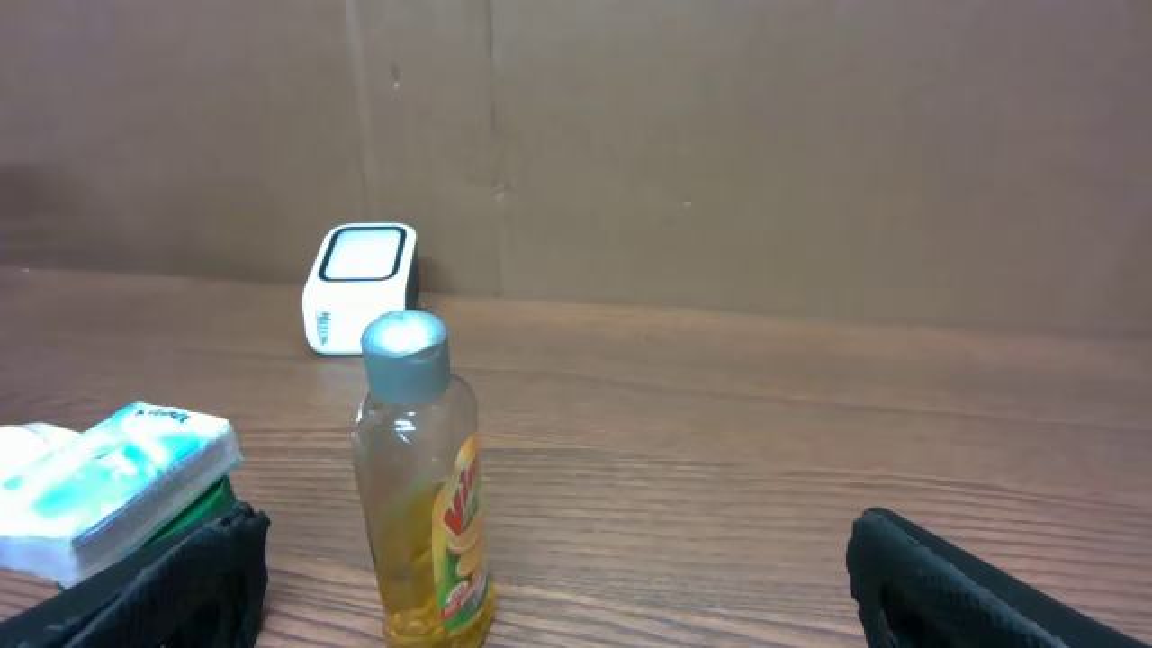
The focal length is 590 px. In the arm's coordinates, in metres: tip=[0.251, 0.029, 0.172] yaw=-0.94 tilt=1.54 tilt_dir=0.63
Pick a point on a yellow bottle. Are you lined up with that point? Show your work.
Yellow bottle: at (418, 486)
Going straight down, the gripper lands: below the picture
Offset right in the picture ≈ -0.057 m
Offset up in the picture ≈ 0.098 m
Picture right, in the arm's axes = (cos(yaw), sin(yaw)) = (cos(-0.94), sin(-0.94)) = (0.590, -0.808)
Picture up, in the arm's axes = (-sin(yaw), cos(yaw)) = (0.808, 0.590)
Move = offset right × picture right + offset up × picture up = -0.057 × (0.590, -0.808) + 0.098 × (0.808, 0.590) = (0.046, 0.104) m
Target = tip + move = (0.251, 0.029) + (0.046, 0.104) = (0.297, 0.133) m
Distance to move = √(0.046² + 0.104²) = 0.114 m
Lined up (within 0.02 m)? 0.114 ≥ 0.02, so no
